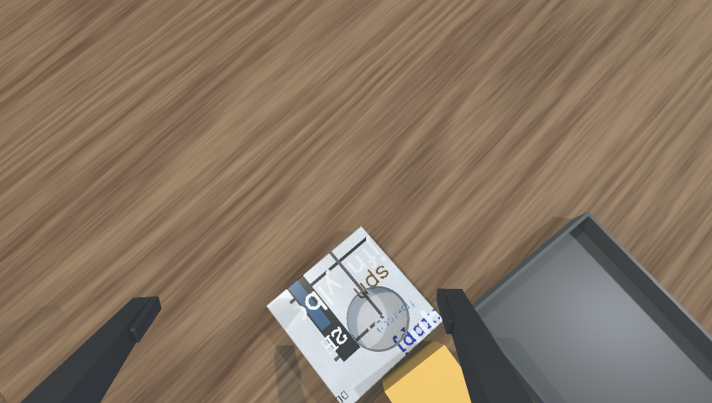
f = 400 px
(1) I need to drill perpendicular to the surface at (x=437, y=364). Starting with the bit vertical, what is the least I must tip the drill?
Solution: 0°
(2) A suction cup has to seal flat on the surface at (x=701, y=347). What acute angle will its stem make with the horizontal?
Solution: 1°
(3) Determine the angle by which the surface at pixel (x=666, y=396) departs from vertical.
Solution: 90°
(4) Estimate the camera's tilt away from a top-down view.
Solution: 16°
